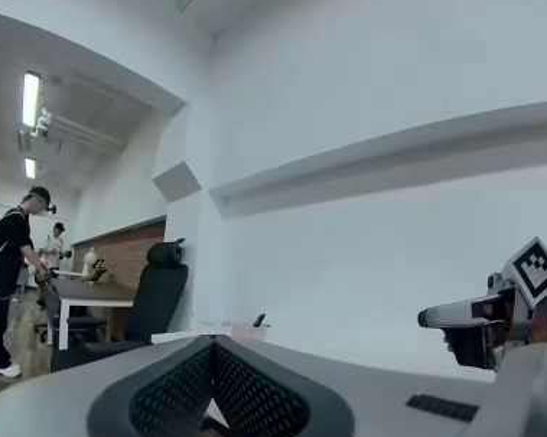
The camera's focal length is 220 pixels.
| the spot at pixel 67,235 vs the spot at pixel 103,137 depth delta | 1.41 m |
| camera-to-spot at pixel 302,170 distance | 1.08 m |
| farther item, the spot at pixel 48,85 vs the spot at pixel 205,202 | The spot at pixel 48,85 |
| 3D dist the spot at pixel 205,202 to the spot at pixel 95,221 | 2.92 m |
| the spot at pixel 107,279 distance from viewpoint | 2.36 m |
